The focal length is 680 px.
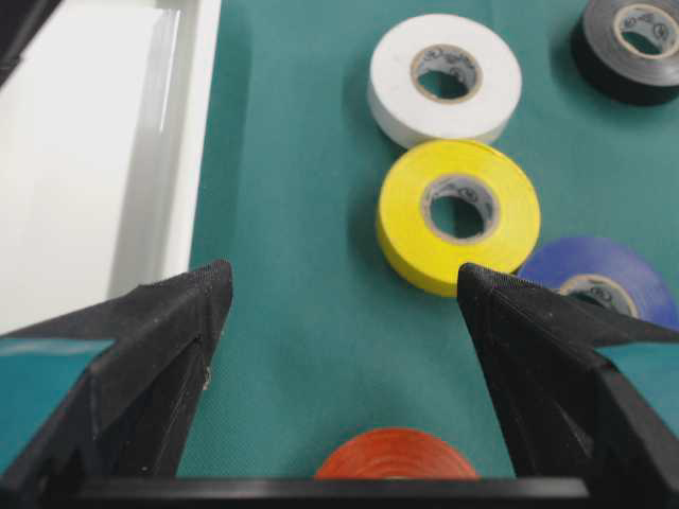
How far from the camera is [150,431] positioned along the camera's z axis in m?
0.13

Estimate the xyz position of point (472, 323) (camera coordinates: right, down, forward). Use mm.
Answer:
(33, 18, 157)

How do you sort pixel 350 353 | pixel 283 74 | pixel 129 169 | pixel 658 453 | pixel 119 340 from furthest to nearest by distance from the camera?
pixel 283 74, pixel 129 169, pixel 350 353, pixel 119 340, pixel 658 453

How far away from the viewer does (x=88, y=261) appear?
304 mm

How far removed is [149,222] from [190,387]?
0.615ft

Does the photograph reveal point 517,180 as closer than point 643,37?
Yes

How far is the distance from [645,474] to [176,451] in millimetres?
84

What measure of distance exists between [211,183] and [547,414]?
22.8cm

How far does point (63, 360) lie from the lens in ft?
0.32

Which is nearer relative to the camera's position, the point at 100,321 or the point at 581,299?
the point at 100,321

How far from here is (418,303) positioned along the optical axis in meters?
0.31

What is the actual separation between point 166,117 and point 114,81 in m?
0.04

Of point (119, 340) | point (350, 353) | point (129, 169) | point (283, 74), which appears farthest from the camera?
point (283, 74)

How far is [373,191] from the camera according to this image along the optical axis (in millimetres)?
329

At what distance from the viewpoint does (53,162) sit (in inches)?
12.68

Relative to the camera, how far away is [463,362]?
0.979 feet

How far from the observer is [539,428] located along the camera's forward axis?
127mm

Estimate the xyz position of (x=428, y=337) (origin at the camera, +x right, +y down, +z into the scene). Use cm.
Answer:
(4.4, 4.0, 30.2)

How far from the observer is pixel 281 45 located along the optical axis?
0.36 meters

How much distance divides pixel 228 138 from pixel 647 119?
0.22 metres

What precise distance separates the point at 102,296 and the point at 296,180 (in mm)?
105

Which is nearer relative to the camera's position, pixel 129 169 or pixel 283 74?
pixel 129 169

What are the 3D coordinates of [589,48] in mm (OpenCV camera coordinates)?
(138, -106, 356)
